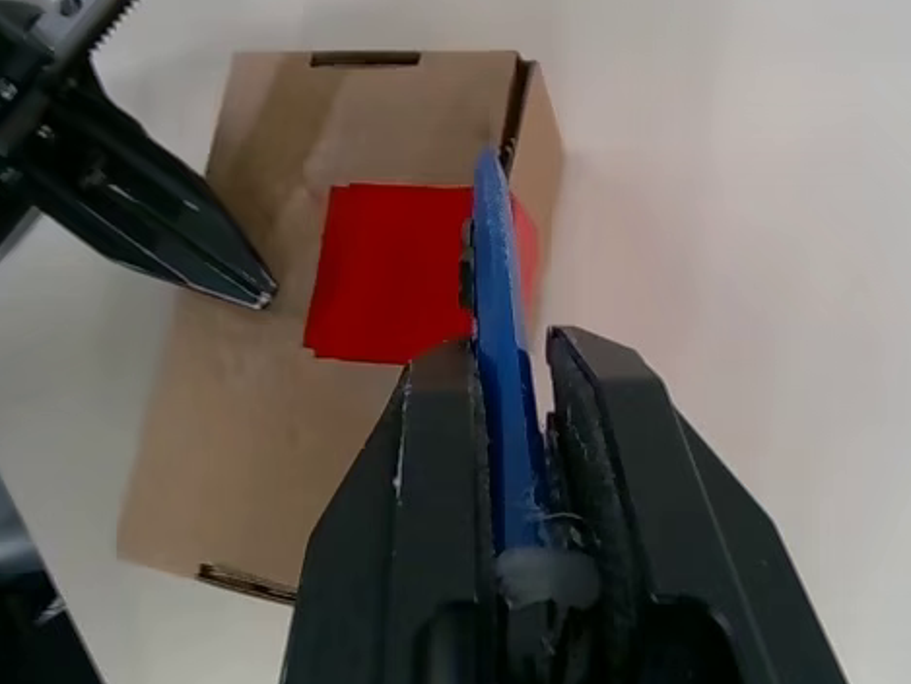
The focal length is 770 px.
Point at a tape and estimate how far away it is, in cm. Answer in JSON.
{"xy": [375, 302], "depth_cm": 19.3}
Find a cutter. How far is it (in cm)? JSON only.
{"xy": [494, 265], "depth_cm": 10.1}
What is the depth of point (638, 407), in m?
0.073
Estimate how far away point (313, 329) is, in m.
0.197
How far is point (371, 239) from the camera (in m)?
0.198
